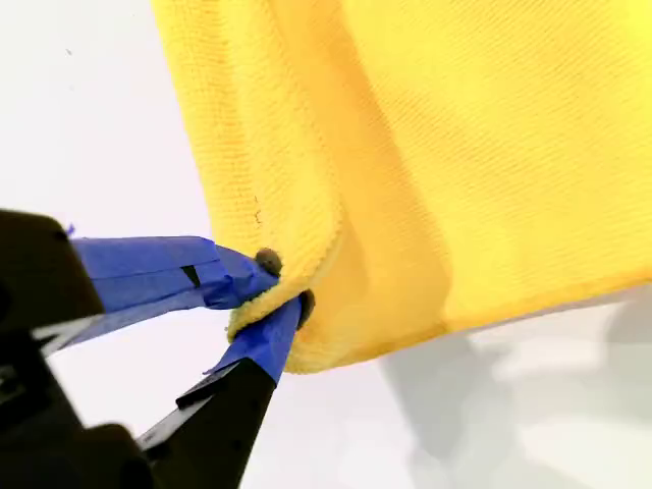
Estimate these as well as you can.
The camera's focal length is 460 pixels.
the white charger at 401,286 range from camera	White charger not visible.
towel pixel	488,153
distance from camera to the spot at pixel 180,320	28.0 cm.
